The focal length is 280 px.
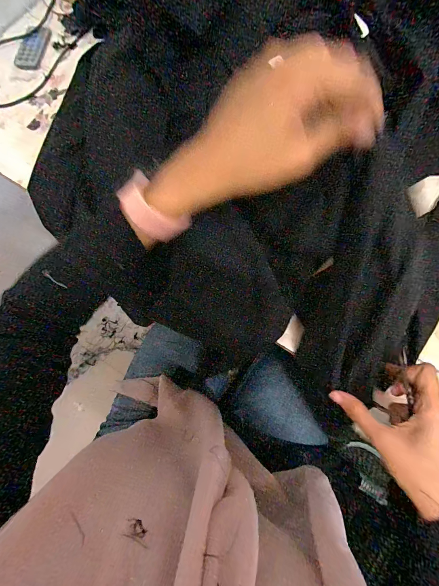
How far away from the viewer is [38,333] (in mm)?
259

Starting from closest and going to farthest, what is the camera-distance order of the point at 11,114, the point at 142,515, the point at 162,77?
the point at 142,515 < the point at 162,77 < the point at 11,114

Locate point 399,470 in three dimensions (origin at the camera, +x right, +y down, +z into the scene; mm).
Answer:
(160, 157, 246)

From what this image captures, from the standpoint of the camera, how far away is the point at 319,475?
30.8 cm

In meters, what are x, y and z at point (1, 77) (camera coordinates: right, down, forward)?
(-0.330, -0.326, 0.421)

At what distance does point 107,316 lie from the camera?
109.5cm

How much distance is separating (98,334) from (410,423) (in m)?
1.051

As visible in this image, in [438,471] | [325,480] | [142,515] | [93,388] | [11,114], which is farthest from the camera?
[93,388]

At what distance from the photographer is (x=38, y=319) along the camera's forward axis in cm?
26.1

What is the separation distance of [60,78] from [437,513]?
69.8 centimetres

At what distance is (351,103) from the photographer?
181 millimetres

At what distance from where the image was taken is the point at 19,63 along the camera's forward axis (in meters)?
0.429

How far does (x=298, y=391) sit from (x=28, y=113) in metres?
0.609

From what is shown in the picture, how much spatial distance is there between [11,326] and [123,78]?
1.096 ft

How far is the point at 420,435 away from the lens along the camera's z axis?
0.245 metres

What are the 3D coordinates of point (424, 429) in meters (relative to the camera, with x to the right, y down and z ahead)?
(0.180, 0.120, 0.244)

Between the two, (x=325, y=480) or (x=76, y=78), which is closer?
(x=325, y=480)

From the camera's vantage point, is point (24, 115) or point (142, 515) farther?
point (24, 115)

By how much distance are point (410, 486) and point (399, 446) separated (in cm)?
3.1

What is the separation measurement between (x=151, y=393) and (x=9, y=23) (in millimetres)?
662

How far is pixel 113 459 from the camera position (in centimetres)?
22.0

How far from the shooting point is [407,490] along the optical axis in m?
0.240

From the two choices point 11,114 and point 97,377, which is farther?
point 97,377
